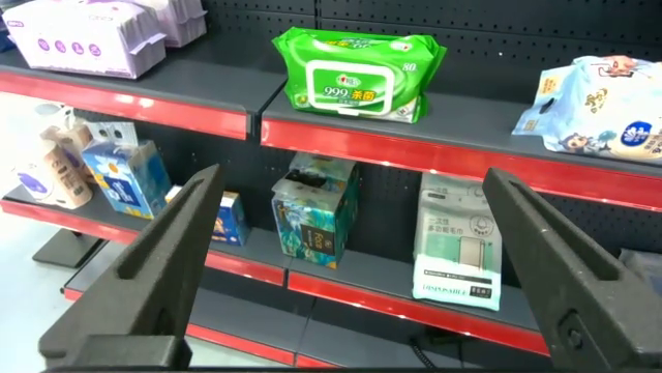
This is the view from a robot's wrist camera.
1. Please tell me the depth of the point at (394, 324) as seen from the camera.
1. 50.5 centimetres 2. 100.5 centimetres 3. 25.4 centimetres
2.
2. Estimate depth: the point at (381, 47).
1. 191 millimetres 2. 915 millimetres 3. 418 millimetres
3.
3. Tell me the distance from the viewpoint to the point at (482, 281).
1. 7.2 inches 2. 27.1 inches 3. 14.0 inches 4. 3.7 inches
2.
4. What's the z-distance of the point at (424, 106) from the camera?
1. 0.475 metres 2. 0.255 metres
1.
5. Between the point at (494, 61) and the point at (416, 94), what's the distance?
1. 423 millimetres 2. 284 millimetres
2.
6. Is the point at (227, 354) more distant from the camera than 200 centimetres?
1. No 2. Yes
1.
